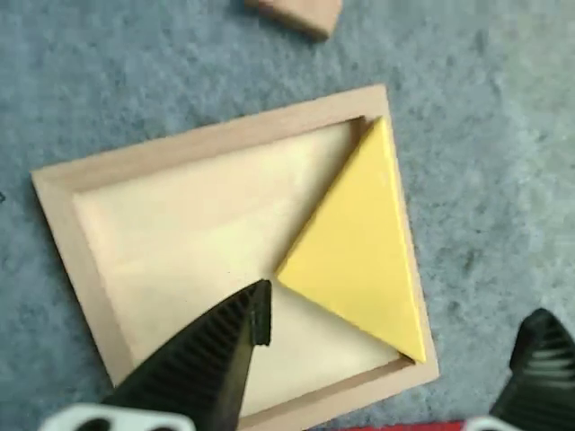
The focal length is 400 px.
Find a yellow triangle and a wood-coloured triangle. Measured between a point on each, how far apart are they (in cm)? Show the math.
Yellow triangle: at (364, 243), depth ≈ 15.2 cm
Wood-coloured triangle: at (296, 13), depth ≈ 13.3 cm
Gap in the image plane ≈ 8.1 cm
Depth gap = 15.2 - 13.3 = 1.9 cm
Distance = √(gap in the image plane² + depth gap²) = √(8.1² + 1.9²) = 8.3 cm
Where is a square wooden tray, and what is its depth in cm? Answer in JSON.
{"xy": [63, 216], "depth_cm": 13.2}
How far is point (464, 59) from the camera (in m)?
0.158
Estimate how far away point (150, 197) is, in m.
0.142
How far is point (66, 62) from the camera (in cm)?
13.2
